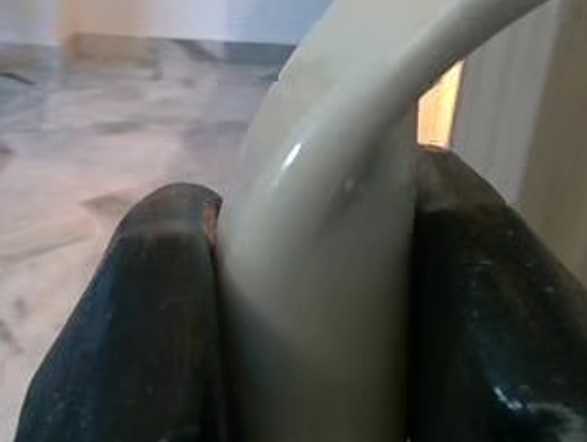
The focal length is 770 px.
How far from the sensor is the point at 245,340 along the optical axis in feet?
0.238

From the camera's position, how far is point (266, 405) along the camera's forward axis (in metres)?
0.076

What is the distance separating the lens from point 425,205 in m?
0.076

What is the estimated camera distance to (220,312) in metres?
0.072

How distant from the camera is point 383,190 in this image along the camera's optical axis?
0.222 ft

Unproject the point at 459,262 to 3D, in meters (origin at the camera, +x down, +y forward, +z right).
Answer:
(0.004, 0.068, 0.014)

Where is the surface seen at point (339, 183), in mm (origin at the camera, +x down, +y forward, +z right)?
(-3, 66, 4)

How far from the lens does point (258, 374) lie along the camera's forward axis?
2.92 inches

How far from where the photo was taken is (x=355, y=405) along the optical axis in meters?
0.077

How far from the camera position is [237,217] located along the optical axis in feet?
0.230

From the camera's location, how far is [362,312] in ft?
0.236
